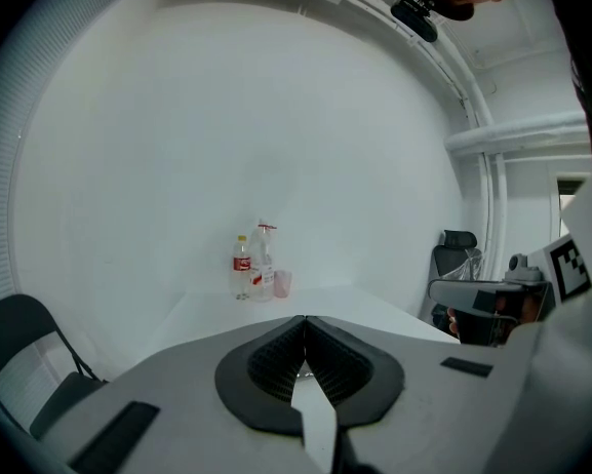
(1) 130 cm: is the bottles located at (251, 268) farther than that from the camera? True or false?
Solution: false
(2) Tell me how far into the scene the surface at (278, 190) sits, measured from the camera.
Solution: about 61.1 cm
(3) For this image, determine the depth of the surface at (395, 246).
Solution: about 88.0 cm
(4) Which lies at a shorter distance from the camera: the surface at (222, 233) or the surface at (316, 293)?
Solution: the surface at (222, 233)
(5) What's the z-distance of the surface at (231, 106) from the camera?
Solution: about 51.3 cm
